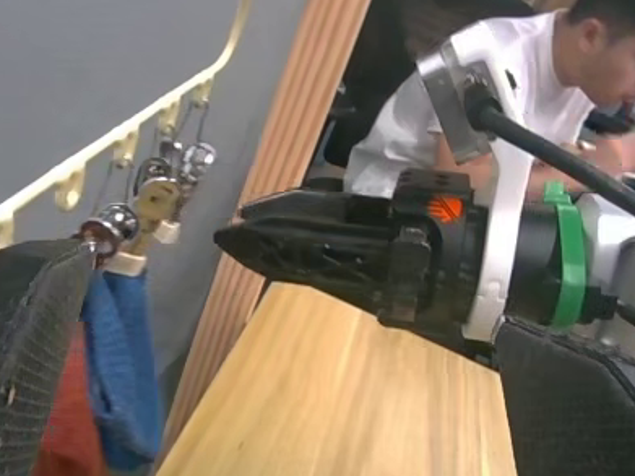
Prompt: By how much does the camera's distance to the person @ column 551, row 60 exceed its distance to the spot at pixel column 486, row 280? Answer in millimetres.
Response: 937 millimetres.

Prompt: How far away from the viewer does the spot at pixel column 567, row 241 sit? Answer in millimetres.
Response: 239 millimetres.

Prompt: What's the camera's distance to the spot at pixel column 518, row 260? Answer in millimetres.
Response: 238 millimetres.

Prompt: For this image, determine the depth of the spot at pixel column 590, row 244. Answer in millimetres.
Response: 243 millimetres.

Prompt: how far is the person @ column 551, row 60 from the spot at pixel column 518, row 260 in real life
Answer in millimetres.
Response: 1032 millimetres.

